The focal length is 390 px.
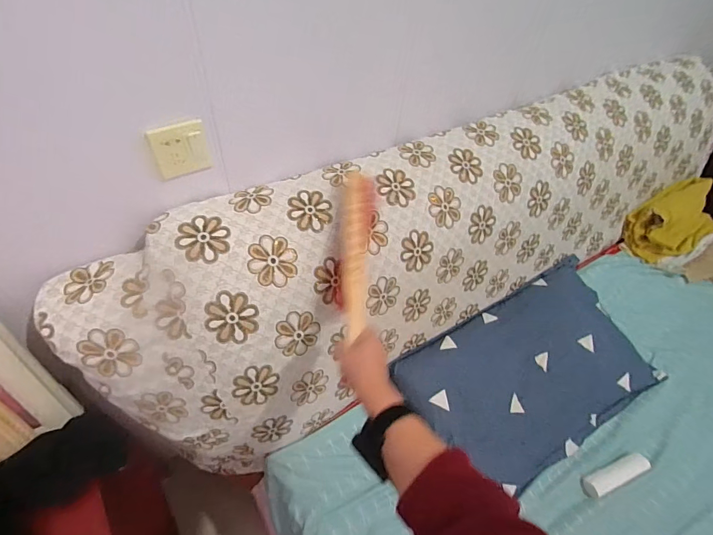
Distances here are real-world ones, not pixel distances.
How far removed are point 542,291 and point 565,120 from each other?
48.2 centimetres

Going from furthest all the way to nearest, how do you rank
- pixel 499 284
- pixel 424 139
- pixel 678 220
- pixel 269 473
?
1. pixel 678 220
2. pixel 499 284
3. pixel 424 139
4. pixel 269 473

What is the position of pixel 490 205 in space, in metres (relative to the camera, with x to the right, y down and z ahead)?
(0.313, -0.144, 0.907)

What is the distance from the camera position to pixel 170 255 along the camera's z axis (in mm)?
628

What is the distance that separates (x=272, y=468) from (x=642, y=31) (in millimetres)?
1699

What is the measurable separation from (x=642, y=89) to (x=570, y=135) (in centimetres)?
48.8

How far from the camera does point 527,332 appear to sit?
108.1cm

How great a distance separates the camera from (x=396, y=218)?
78.5cm

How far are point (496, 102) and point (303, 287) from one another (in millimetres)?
784

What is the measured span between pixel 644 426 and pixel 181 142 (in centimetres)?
128.2

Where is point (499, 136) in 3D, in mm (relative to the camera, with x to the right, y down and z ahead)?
(351, -321, 956)

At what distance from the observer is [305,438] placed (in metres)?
0.872

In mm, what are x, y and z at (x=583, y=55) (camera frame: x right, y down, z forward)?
(716, -668, 1232)

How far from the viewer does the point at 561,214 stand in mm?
1081

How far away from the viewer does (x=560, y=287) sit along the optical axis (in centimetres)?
119.4

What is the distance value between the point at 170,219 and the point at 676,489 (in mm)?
1345

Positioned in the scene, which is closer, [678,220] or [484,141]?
[484,141]

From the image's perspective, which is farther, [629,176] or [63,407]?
[629,176]

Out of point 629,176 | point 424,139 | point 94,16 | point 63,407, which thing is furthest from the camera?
point 629,176

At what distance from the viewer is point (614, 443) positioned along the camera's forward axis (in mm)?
1029

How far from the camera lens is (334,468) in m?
0.849

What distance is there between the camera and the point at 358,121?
0.808 m
